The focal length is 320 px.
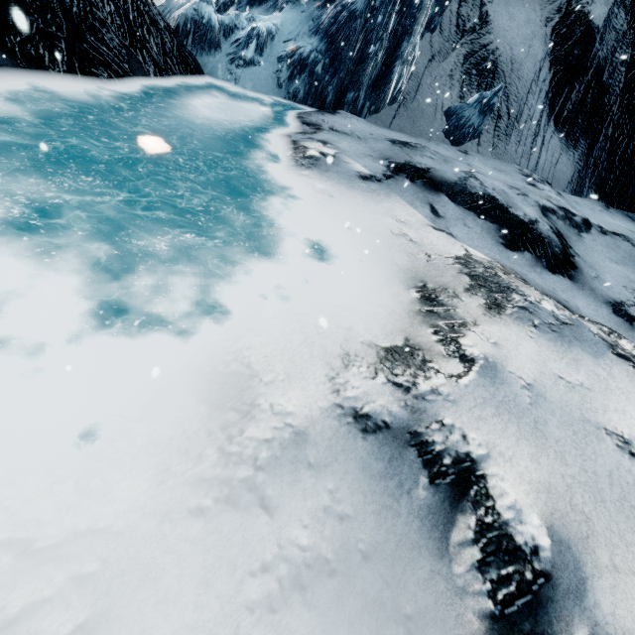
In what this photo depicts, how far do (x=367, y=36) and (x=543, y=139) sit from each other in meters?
7.84

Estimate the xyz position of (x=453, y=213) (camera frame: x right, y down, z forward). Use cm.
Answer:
(289, -220, 673)

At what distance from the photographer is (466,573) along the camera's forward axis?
208cm

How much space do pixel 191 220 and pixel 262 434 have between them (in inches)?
131

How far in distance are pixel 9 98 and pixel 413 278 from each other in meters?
6.78

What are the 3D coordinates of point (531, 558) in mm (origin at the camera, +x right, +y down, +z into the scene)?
(1469, 1653, 2182)

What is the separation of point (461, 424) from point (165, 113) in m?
8.10

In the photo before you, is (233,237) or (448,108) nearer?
(233,237)

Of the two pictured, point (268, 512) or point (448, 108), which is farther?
point (448, 108)

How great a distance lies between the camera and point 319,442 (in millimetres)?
2447

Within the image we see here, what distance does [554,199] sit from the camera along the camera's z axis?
387 inches

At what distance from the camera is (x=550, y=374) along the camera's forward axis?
11.6 feet

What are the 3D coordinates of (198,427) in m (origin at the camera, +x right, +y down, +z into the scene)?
(-0.88, 0.81, 2.34)

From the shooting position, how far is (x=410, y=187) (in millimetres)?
7172

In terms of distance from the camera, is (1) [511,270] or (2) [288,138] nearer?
(1) [511,270]

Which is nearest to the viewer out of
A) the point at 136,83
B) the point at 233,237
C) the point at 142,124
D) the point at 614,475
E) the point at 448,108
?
the point at 614,475

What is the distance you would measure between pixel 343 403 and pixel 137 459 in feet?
5.16

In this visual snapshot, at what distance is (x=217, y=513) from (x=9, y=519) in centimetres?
112

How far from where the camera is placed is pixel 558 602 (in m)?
2.04

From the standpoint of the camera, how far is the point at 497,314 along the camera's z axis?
166 inches

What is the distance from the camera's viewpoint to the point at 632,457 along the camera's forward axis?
9.77 feet

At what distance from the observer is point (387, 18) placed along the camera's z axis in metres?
10.6

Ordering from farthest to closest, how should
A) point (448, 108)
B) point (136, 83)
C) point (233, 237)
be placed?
point (448, 108)
point (136, 83)
point (233, 237)
